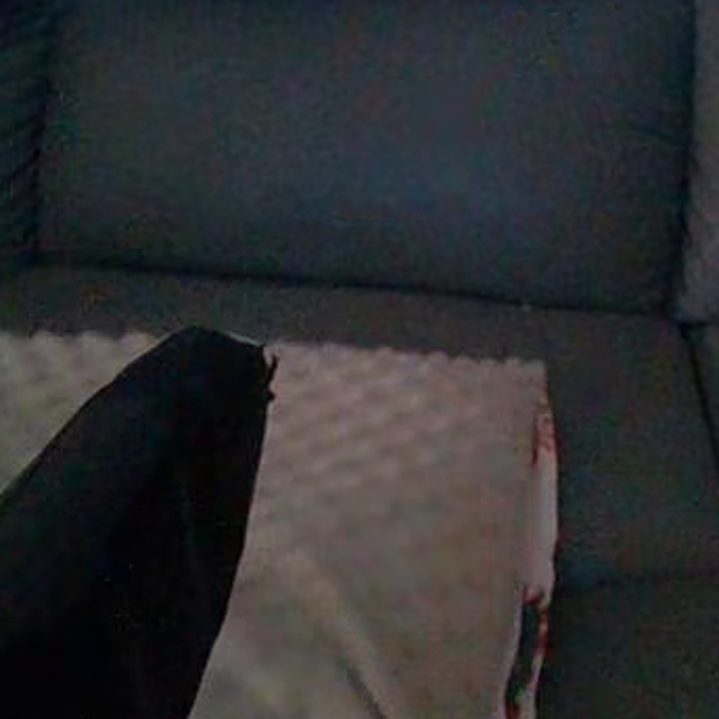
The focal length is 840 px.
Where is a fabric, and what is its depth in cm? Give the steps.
Position in the image: (408, 130)
Edges: (49, 120), (686, 150)
Apparent span = √((686 − 49)² + (150 − 120)²) = 638 px
Real span ≈ 49.4 cm
Depth = focal length × real span / apparent span = 840 × 49.4 / 638 = 65.0 cm
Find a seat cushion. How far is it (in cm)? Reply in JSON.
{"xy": [640, 496], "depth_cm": 42.9}
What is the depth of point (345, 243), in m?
0.627
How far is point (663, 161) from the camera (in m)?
0.622
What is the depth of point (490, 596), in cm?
29.2
